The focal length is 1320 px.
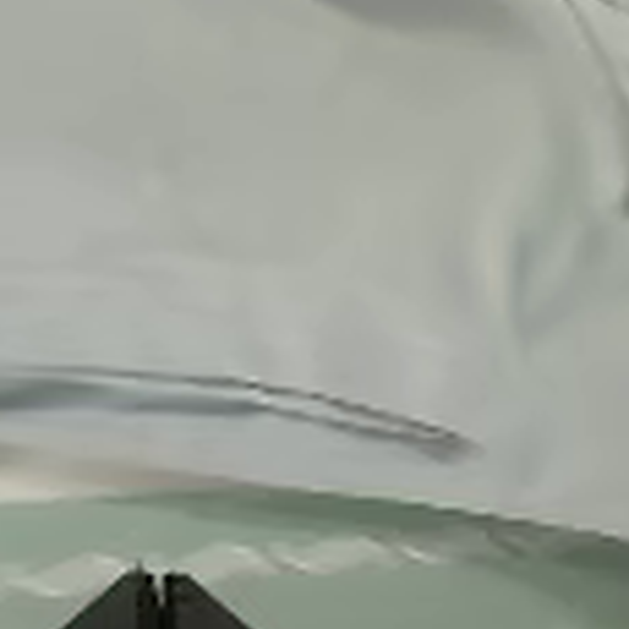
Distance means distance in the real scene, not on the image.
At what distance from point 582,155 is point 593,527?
3.95 inches

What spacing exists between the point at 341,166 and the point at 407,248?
27mm

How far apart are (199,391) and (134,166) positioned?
54 mm

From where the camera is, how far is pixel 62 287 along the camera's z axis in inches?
11.33

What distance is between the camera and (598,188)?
0.359 m

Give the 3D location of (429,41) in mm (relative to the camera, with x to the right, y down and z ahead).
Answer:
(28, -66, 331)

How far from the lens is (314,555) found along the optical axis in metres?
0.322

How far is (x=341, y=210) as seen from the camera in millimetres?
321

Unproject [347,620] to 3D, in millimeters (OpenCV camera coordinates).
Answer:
(8, 77, 328)

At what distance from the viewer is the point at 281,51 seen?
1.023 feet

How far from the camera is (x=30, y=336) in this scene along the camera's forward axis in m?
0.284

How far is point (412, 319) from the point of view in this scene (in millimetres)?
333

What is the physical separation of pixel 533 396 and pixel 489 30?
9.4 centimetres

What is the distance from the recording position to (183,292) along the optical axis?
30.2 cm

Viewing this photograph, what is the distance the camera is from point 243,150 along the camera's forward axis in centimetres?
30.8

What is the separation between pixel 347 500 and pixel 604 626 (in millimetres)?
94

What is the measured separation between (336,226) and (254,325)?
3.2 centimetres

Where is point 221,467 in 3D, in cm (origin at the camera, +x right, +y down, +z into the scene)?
(-2.2, 3.6, 30.9)
